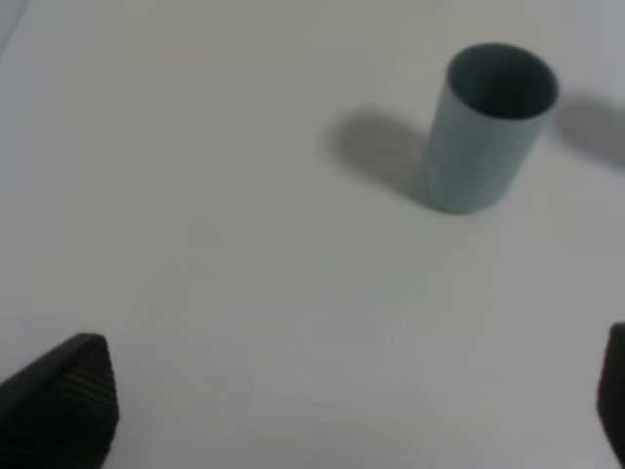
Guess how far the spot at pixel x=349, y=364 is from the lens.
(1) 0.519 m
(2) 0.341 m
2
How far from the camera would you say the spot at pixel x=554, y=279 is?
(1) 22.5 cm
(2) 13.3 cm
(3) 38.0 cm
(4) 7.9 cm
3
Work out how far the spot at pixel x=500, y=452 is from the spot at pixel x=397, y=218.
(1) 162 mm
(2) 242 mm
1
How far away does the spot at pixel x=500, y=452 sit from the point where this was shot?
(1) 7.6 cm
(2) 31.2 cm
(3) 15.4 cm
2
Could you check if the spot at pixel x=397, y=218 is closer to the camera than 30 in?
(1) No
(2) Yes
2
